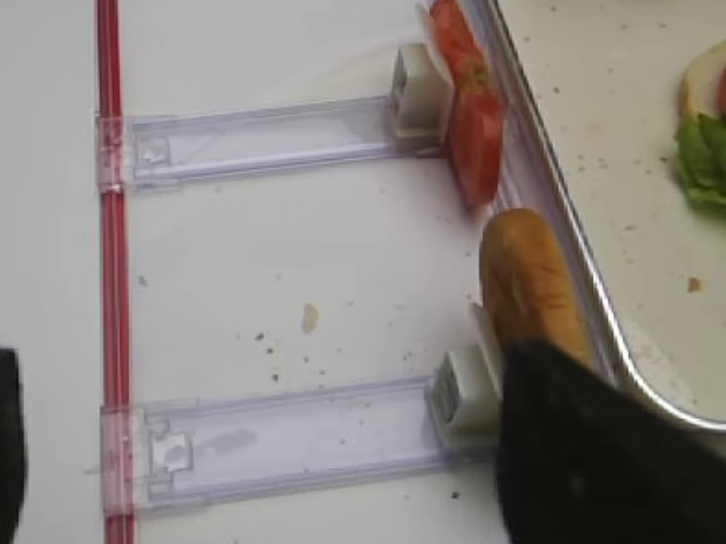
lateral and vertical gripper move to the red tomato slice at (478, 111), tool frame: right: 8.7 centimeters and down: 2.6 centimeters
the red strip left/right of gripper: left
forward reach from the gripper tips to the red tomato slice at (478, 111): 23.3 centimeters
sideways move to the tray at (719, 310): right: 18.0 centimeters
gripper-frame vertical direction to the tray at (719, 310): down
